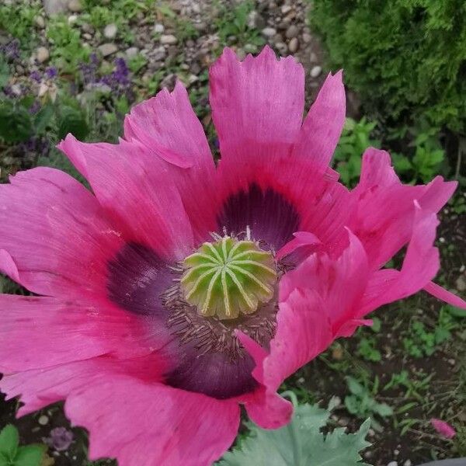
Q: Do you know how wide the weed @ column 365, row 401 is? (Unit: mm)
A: Approx. 38 mm.
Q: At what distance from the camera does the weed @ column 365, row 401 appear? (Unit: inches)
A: Approx. 30.4 in.
